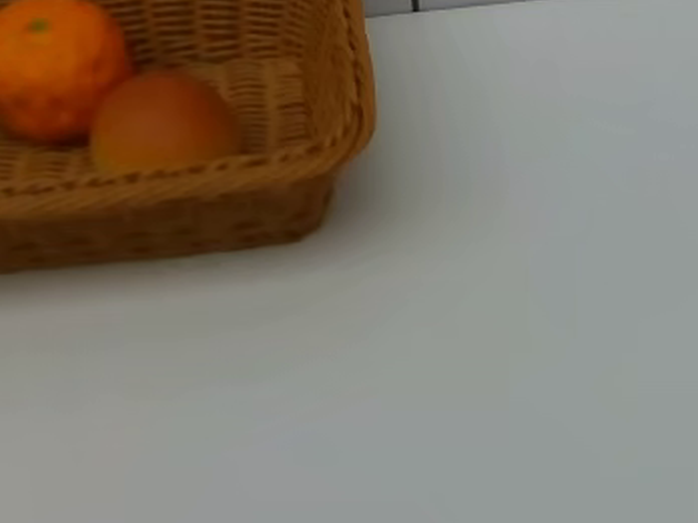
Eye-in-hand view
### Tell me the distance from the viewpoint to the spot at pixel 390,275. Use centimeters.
53.4 cm

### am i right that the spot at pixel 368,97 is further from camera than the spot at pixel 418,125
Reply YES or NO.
NO

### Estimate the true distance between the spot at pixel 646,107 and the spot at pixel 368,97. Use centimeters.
16.2 cm

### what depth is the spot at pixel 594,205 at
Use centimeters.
55.3 cm

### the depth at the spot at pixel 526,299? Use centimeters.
51.4 cm

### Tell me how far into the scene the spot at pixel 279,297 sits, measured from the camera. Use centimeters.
53.0 cm

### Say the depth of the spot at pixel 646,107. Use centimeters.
60.1 cm

